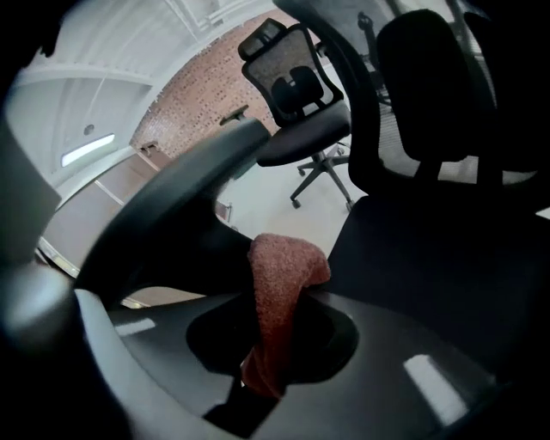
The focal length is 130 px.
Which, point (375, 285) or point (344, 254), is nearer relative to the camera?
point (375, 285)

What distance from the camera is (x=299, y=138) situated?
511 mm

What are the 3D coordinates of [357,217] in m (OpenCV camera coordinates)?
(0.127, -0.005, 0.184)

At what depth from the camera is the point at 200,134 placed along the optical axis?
212.0 centimetres

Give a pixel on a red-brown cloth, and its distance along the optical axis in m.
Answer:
(281, 289), 0.072 m

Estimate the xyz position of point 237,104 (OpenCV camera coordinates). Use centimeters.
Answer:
(-74.0, -225.2, 193.9)

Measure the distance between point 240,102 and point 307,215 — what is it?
264.5 cm

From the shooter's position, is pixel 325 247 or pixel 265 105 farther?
pixel 265 105

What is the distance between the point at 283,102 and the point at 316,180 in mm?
615

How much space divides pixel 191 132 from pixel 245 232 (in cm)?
254.3

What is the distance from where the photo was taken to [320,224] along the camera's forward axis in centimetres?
73.1

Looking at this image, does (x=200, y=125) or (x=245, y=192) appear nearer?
(x=245, y=192)

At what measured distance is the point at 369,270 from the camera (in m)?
0.123

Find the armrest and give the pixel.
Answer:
(171,211)

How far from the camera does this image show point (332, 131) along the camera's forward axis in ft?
1.295

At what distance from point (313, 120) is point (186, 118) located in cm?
278.1

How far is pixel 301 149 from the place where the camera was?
48.2 cm

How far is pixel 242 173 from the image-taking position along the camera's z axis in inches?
94.26

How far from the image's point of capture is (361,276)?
0.124 m
